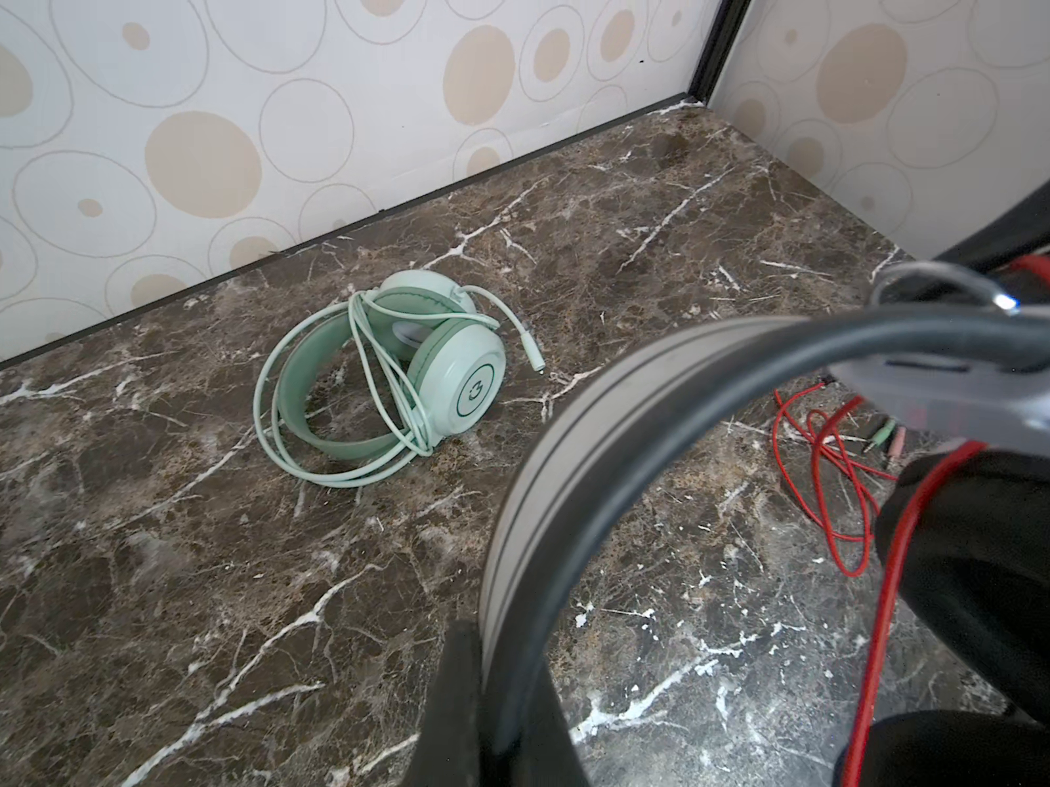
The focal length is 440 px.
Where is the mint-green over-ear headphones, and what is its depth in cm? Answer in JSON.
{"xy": [419, 323], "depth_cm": 38.4}
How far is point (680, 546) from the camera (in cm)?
38.6
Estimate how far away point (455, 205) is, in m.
0.582
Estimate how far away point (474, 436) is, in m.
0.429
